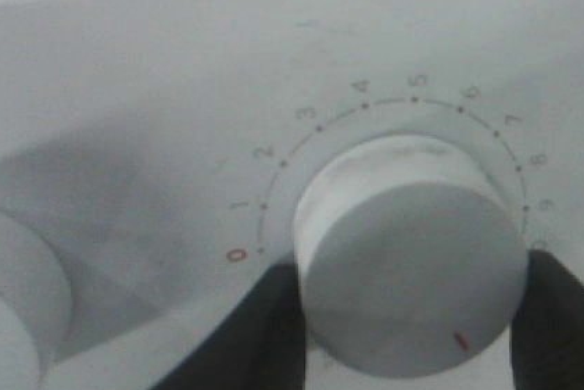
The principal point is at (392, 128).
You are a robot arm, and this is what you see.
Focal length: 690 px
What are the coordinates, in cm, of the white numbered dial in a camera-centered frame with axes x right, y down, z forward?

0.2, 1.8, 10.5

